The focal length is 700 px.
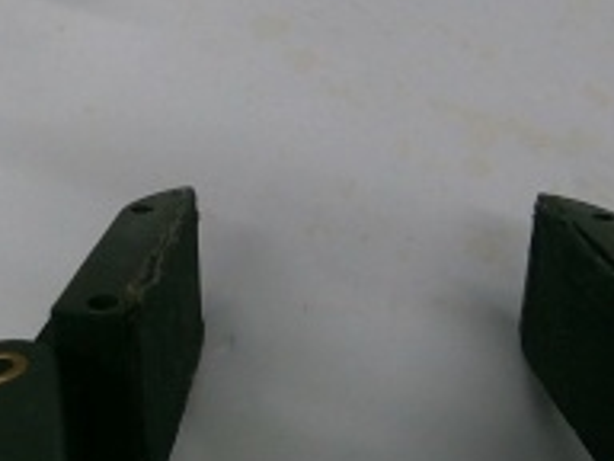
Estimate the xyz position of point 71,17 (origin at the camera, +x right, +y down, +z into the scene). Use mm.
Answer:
(-48, -43, 140)

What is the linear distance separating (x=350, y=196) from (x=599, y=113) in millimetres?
52

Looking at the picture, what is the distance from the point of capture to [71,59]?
134 mm

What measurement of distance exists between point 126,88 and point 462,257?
0.228 feet

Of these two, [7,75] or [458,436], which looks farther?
[7,75]

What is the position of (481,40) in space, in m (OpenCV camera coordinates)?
(0.035, -0.038, 0.140)

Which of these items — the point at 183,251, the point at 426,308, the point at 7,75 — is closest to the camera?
the point at 183,251

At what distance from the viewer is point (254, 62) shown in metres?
0.14

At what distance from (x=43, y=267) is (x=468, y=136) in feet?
0.25

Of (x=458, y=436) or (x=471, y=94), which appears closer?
(x=458, y=436)

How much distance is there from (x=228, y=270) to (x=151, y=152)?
2.8 centimetres

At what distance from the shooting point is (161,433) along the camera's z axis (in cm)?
7.4

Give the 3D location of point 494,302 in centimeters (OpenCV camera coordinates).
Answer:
(3.0, 1.2, 11.2)

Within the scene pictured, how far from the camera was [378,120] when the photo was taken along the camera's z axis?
0.424 ft

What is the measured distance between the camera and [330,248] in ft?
0.38

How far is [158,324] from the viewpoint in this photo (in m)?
0.07

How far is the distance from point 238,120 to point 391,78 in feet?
0.10

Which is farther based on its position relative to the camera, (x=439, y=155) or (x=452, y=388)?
(x=439, y=155)

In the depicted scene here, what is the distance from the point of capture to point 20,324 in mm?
108

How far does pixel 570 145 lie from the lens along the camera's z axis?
12.8 centimetres

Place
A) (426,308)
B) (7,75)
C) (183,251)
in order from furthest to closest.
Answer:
(7,75)
(426,308)
(183,251)

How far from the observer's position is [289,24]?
140 mm

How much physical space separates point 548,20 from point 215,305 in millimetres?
91
